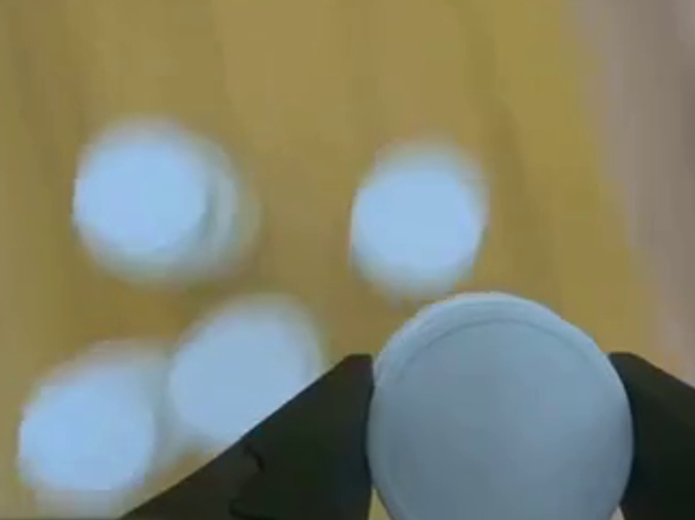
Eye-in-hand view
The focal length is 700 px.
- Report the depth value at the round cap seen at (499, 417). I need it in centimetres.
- 9.0 cm
